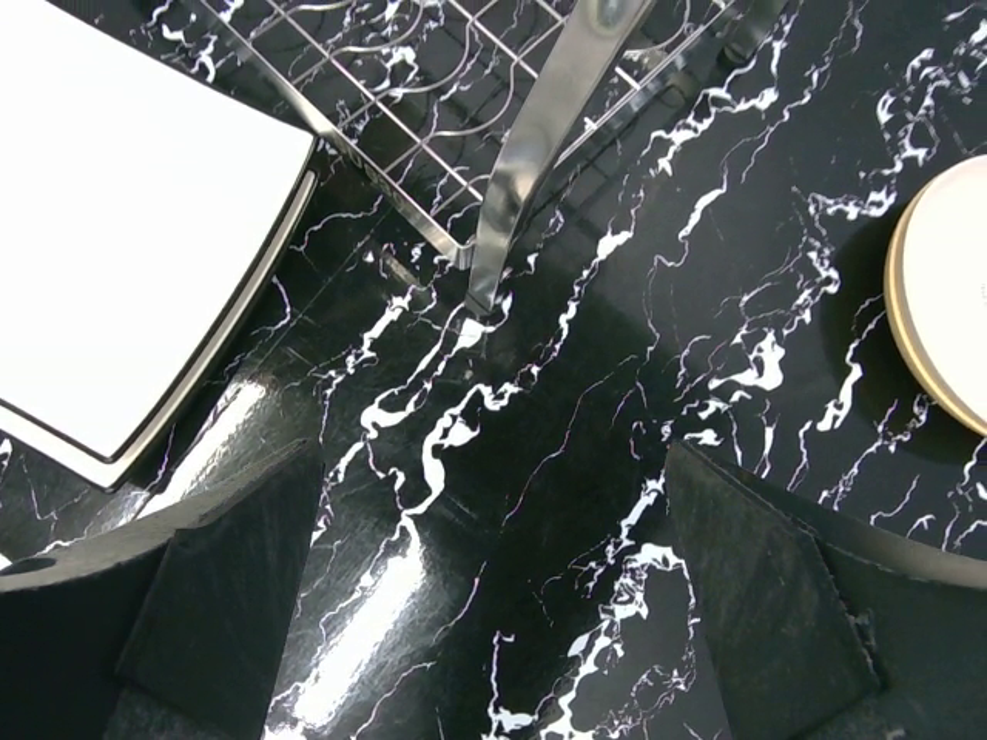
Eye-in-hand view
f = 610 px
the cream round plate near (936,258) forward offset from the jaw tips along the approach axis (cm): 22.2
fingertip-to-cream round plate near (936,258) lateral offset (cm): right: 28.3
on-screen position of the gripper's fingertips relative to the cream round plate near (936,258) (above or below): below
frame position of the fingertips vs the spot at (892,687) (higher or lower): higher
